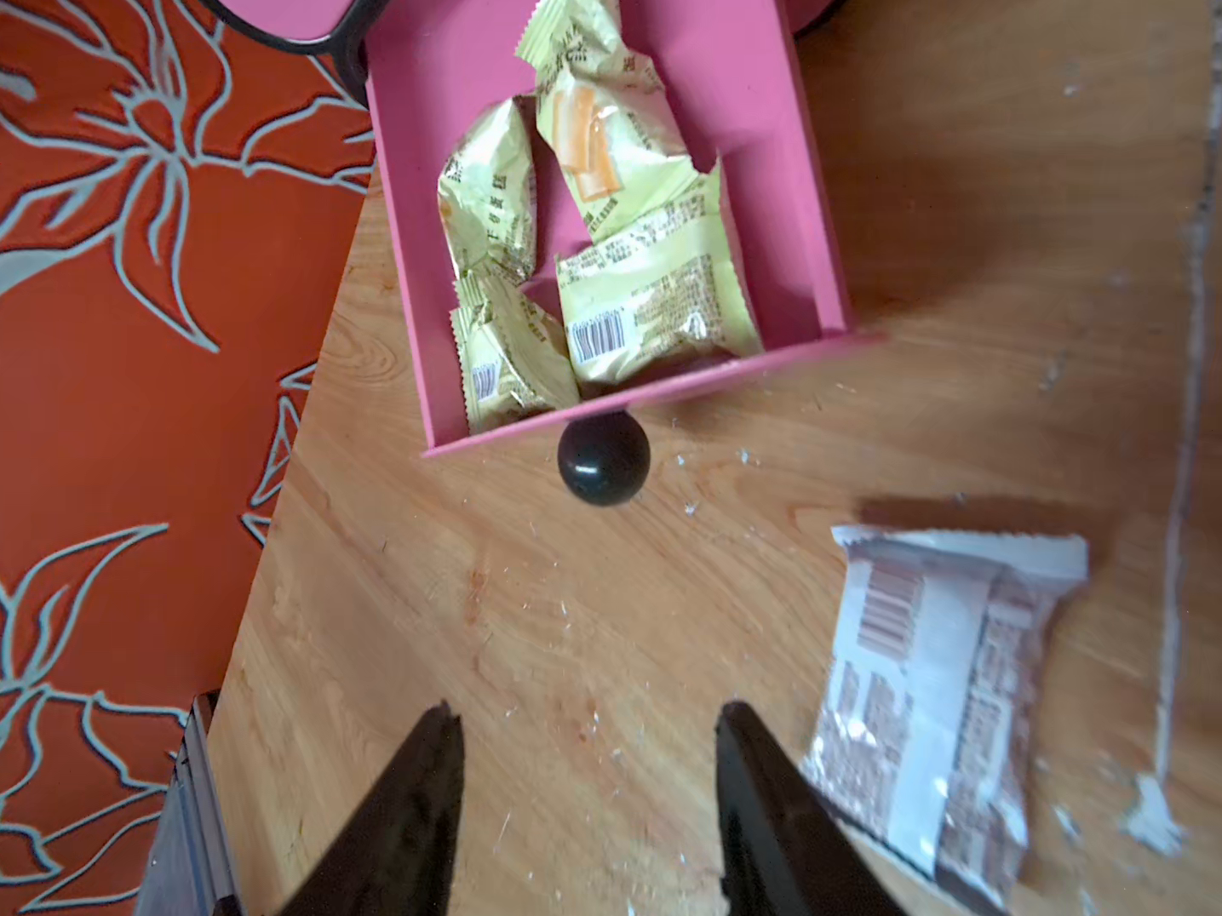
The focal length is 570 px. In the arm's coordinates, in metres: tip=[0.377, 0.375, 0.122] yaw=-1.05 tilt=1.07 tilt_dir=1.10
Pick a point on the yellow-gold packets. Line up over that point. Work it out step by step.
Yellow-gold packets: at (609, 204)
Where the gripper would land: (818, 705)
Gap right in the picture ≈ -0.024 m
Gap up in the picture ≈ 0.135 m
Picture right, in the arm's axes = (cos(yaw), sin(yaw)) = (cos(-1.05), sin(-1.05)) = (0.498, -0.867)
Picture up, in the arm's axes = (-sin(yaw), cos(yaw)) = (0.867, 0.498)
Move = gap right × picture right + gap up × picture up = -0.024 × (0.498, -0.867) + 0.135 × (0.867, 0.498) = (0.105, 0.088) m
Goal = tip + move = (0.377, 0.375) + (0.105, 0.088) = (0.482, 0.463) m
Distance to move = √(0.105² + 0.088²) = 0.137 m
Already lined up (within 0.02 m)? 0.137 ≥ 0.02, so no
